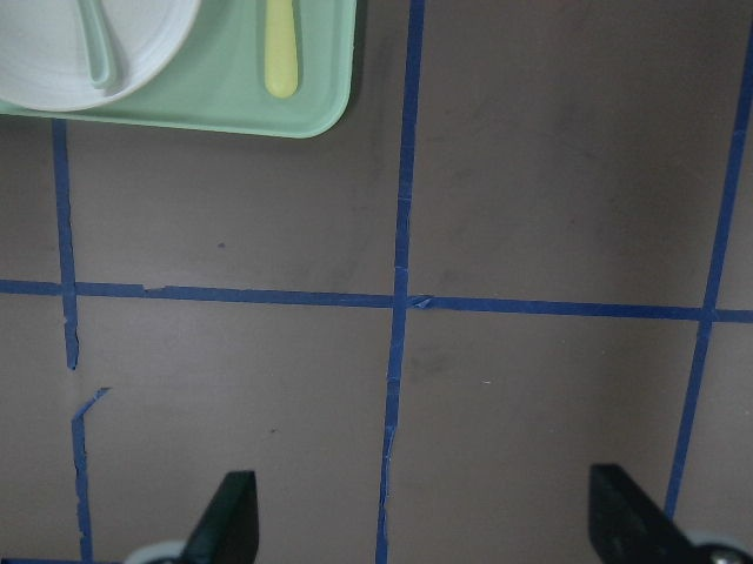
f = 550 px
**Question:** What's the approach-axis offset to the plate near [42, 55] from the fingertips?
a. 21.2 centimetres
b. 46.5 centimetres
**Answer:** a

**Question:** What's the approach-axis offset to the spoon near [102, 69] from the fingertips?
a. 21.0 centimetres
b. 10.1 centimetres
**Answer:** a

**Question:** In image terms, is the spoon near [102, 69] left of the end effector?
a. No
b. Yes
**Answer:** b

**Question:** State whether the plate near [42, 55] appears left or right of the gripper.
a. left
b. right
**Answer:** a

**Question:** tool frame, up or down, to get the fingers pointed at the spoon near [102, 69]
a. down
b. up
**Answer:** b

